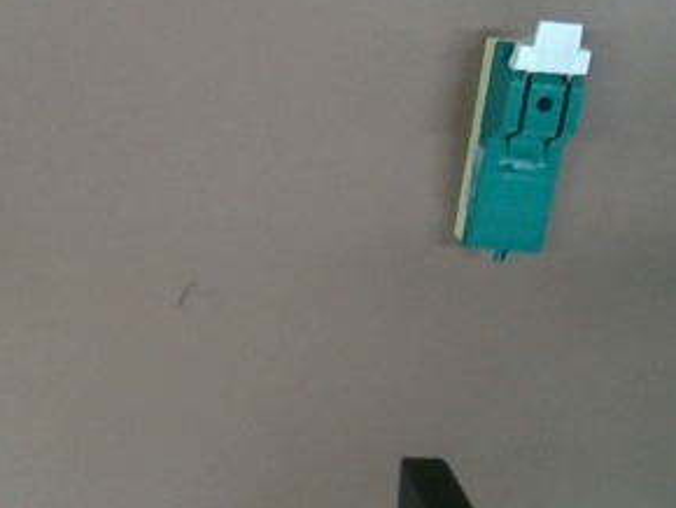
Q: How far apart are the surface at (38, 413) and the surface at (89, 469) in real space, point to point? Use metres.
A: around 0.051 metres
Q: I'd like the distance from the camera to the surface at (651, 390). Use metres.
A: around 0.626 metres
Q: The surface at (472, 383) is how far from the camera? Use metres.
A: around 0.604 metres
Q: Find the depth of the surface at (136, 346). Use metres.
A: around 0.560 metres
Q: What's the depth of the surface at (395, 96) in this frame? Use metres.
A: around 0.537 metres
